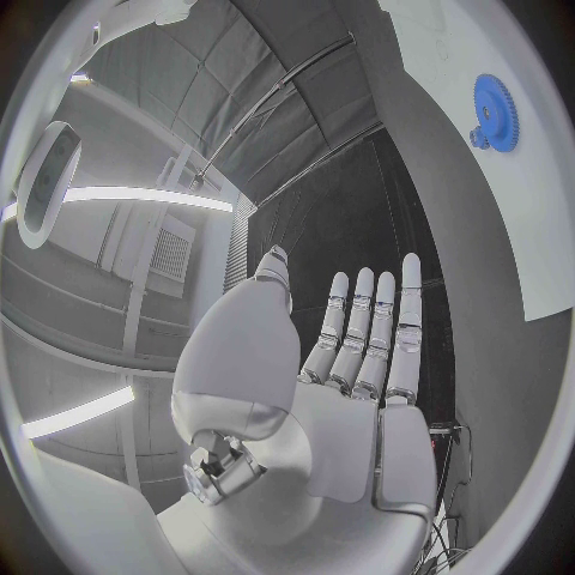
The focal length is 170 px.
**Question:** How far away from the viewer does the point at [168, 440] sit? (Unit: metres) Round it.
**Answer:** 1.4 metres

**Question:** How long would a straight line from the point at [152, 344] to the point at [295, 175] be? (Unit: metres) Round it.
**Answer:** 2.2 metres

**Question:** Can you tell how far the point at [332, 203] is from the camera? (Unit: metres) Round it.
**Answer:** 0.9 metres

